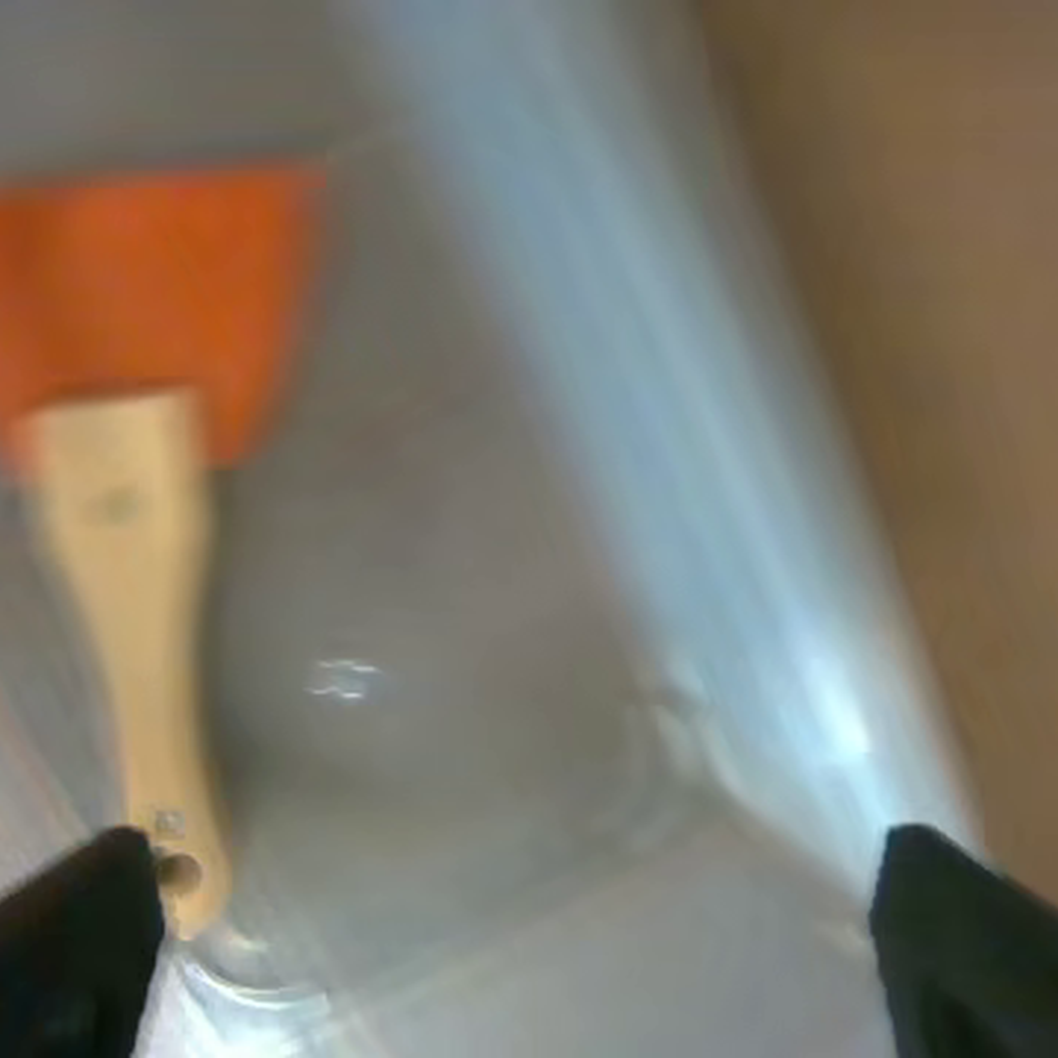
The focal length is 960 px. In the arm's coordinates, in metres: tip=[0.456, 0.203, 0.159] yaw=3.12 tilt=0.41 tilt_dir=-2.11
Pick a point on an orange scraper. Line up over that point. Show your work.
Orange scraper: pixel (98, 295)
Where the gripper would land: (378, 608)
Offset right in the picture ~ -0.069 m
Offset up in the picture ~ 0.081 m
Picture right, in the arm's axes = (cos(yaw), sin(yaw)) = (cos(3.12), sin(3.12)) = (-1.000, 0.022)
Picture up, in the arm's axes = (-sin(yaw), cos(yaw)) = (-0.022, -1.000)
Move = offset right * picture right + offset up * picture up = -0.069 * (-1.000, 0.022) + 0.081 * (-0.022, -1.000) = (0.067, -0.083) m
Target = tip + move = (0.456, 0.203) + (0.067, -0.083) = (0.523, 0.120) m
Length of the move = sqrt(0.067**2 + (-0.083)**2) = 0.107 m
Already lined up (within 0.02 m)? 0.107 >= 0.02, so no
